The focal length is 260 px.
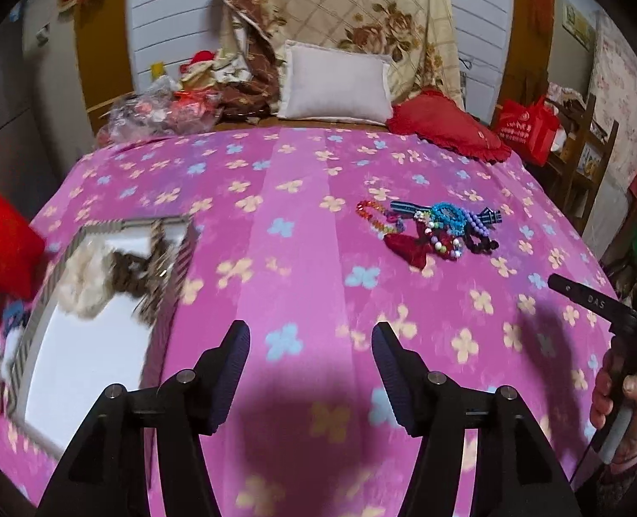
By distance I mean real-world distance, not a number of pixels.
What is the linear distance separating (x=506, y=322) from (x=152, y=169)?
2.361 ft

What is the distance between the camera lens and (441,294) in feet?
0.956

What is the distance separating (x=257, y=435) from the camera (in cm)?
17.8

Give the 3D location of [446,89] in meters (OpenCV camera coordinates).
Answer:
(0.534, -0.703, 0.811)

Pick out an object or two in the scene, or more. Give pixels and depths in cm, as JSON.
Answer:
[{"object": "bed", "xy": [313, 167], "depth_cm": 47.9}]

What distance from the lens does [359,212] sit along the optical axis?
1.262 feet

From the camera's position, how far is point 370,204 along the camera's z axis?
400 mm

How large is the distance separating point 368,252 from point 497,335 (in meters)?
0.201

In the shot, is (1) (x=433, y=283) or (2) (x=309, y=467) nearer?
(2) (x=309, y=467)

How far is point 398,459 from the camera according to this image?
0.544 ft

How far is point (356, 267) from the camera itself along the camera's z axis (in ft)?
1.029

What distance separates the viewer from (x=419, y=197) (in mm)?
435

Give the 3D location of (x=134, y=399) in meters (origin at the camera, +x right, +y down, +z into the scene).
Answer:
(-0.060, 0.046, 0.060)

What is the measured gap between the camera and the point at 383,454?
170 millimetres

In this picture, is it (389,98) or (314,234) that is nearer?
(314,234)

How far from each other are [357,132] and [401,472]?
0.709 m

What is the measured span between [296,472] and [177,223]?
32.4 cm

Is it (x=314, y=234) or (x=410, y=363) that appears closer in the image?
(x=410, y=363)
